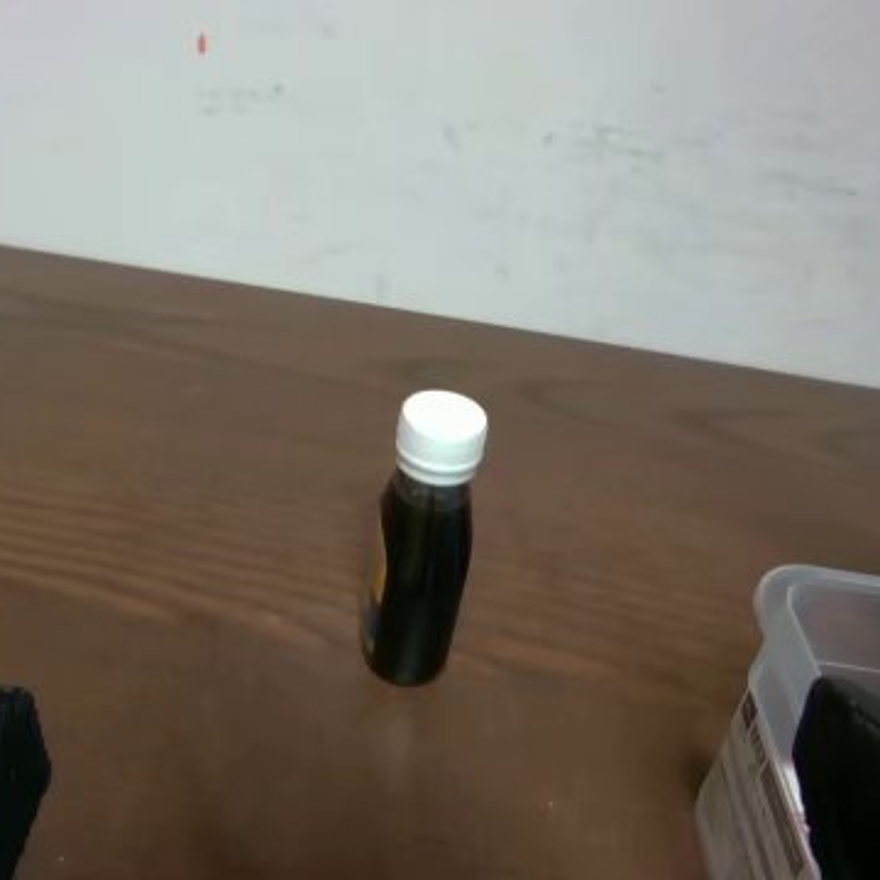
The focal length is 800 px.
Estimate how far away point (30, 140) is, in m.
0.584
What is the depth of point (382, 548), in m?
0.287
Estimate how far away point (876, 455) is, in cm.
52.3
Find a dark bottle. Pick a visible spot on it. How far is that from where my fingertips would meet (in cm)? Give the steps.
Where the fingertips would meet: pixel (395, 723), depth ~ 9.5 cm
Dark bottle: pixel (441, 429), depth ~ 26.0 cm
Ahead = object depth - fingertip depth = 26.0 - 9.5 = 16.5 cm
Right of the fingertips ~ 1.3 cm
Down from the fingertips ~ -3.8 cm
Distance = sqrt(ahead**2 + right**2 + down**2) = sqrt(16.5**2 + 1.3**2 + (-3.8)**2) = 17.0 cm
